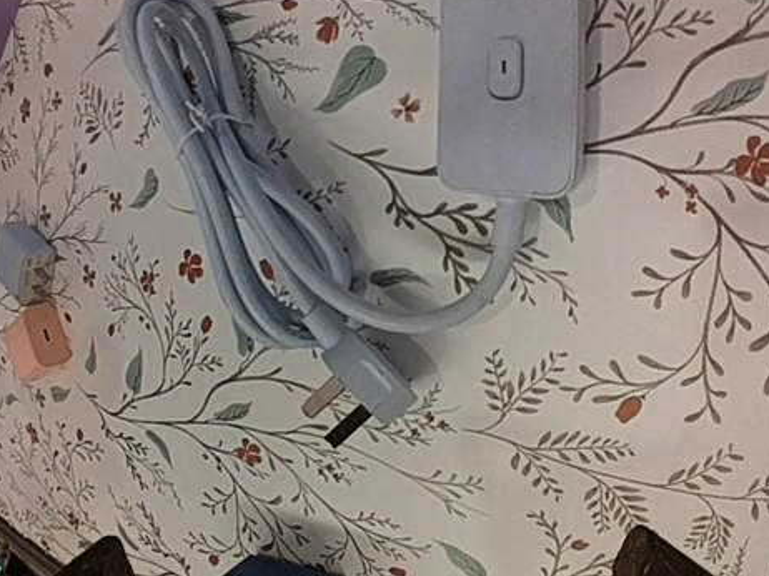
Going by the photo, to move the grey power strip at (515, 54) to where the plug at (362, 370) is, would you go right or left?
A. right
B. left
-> B
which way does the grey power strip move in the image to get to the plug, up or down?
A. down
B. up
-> A
